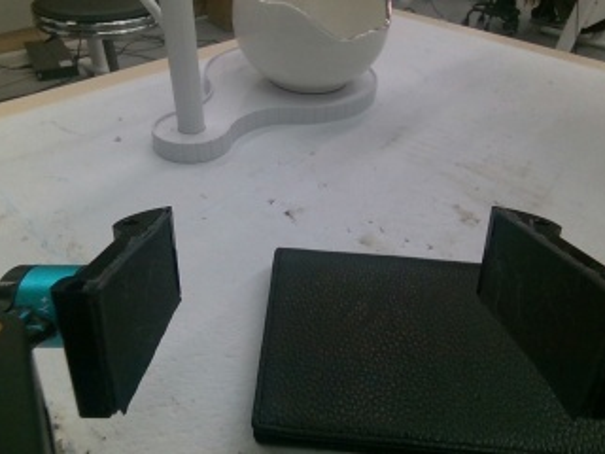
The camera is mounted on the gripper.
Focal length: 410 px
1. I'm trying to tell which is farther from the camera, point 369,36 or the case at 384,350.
point 369,36
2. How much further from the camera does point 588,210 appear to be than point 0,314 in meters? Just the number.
0.224
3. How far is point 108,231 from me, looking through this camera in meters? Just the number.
0.237
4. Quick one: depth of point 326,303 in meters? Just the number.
0.188
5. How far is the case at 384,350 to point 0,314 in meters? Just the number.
0.141
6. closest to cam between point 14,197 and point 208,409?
point 208,409
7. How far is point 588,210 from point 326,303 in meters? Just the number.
0.220
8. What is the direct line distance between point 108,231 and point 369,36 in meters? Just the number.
0.242
